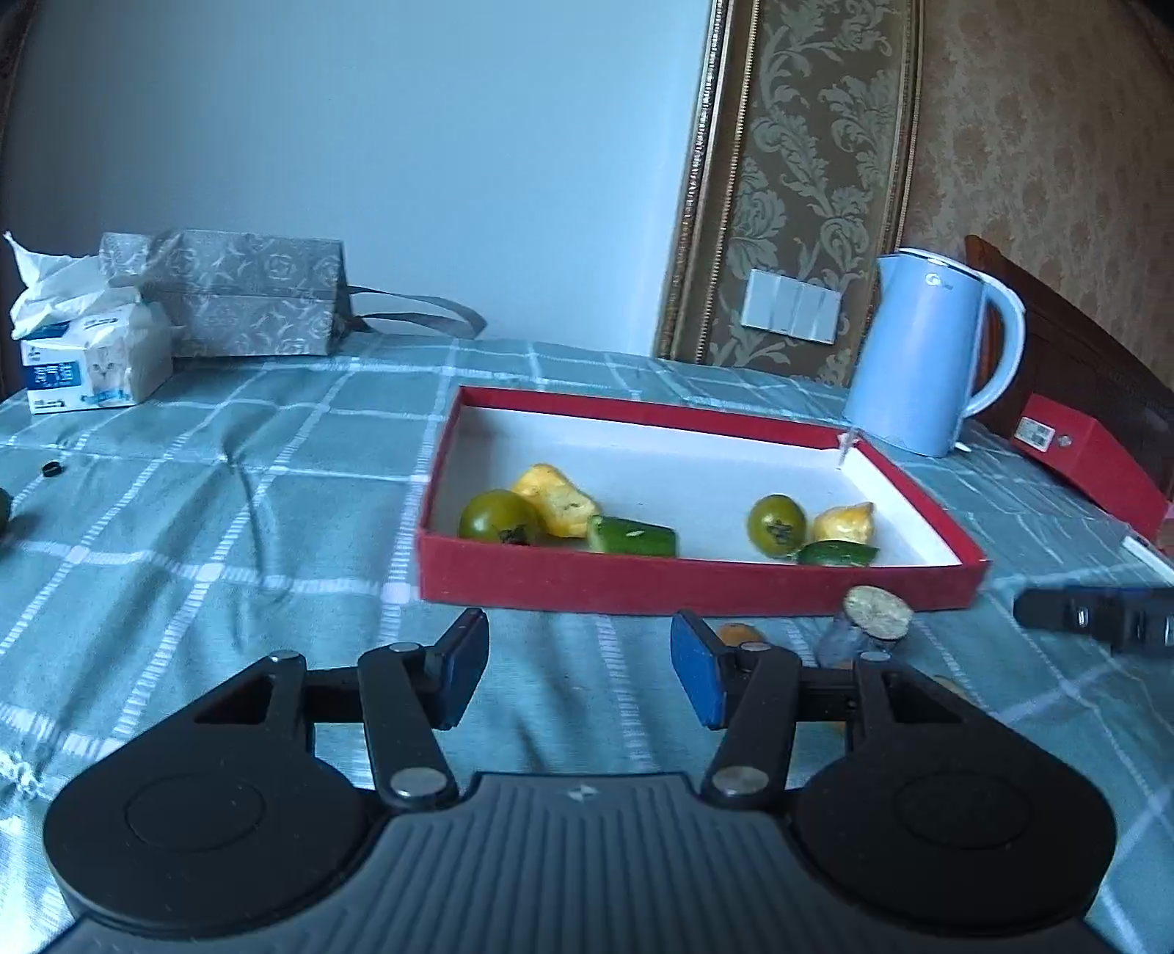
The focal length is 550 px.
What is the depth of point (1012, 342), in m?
0.484
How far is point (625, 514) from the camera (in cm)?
30.6
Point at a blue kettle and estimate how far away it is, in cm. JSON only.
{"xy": [918, 353], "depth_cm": 52.4}
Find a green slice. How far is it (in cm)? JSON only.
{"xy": [632, 536], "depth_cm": 22.8}
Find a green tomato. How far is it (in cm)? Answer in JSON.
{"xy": [500, 518], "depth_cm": 23.2}
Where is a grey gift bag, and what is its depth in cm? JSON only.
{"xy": [235, 294], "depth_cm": 43.7}
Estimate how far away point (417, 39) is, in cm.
55.6
